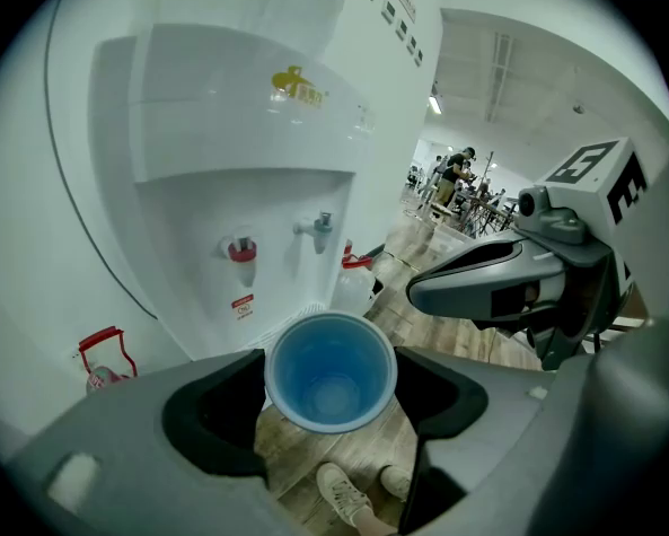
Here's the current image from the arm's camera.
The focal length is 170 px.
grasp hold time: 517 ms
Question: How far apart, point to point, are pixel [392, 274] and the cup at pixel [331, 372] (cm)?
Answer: 134.8

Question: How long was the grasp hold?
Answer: 517 ms

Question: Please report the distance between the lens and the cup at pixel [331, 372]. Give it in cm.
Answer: 11.3

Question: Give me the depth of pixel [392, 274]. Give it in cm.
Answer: 137.4

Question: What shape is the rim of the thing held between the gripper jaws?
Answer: The rim is round.

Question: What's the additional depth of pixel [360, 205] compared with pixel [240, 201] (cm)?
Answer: 67.8

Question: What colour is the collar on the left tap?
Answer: The collar on the left tap is red.

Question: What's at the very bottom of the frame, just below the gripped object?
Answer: It's a person's feet in light-coloured shoes.

